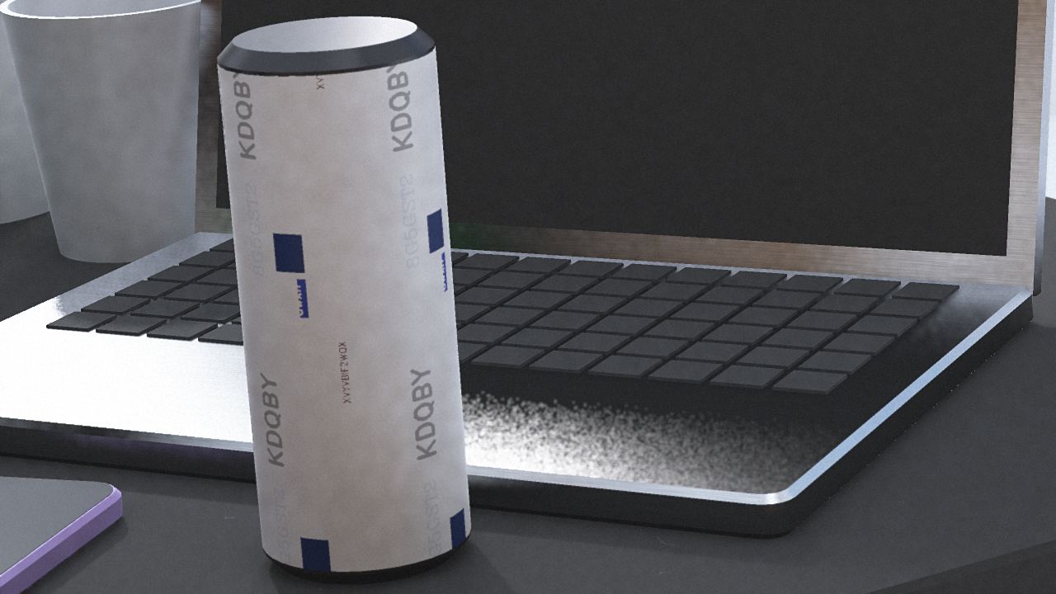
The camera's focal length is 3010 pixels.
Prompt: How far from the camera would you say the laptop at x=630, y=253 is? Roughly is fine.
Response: Approx. 98 cm.

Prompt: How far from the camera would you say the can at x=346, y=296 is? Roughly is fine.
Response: Approx. 72 cm.

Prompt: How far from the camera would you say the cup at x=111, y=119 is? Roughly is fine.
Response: Approx. 105 cm.

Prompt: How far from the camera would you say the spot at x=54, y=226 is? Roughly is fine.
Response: Approx. 109 cm.

